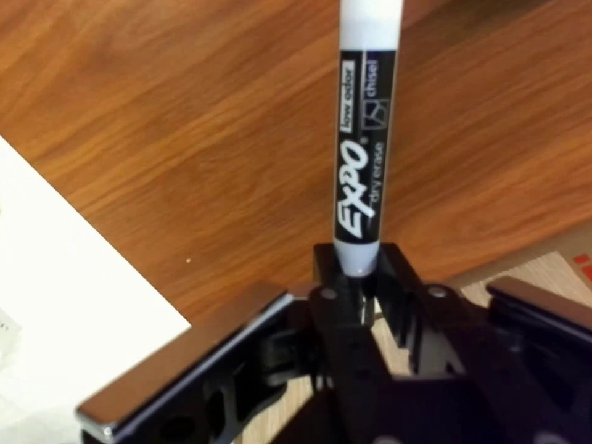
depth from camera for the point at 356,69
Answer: Around 128 mm.
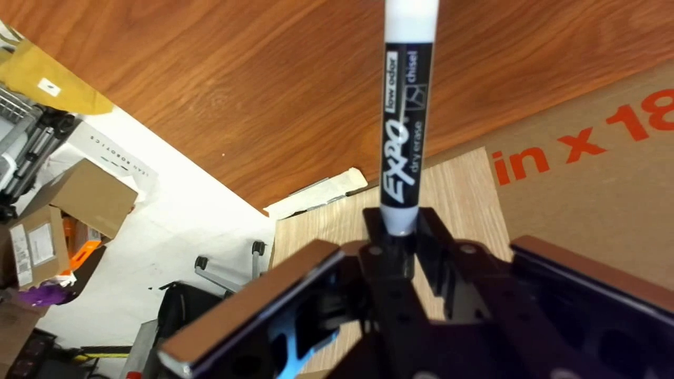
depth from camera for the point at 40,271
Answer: Around 1229 mm.
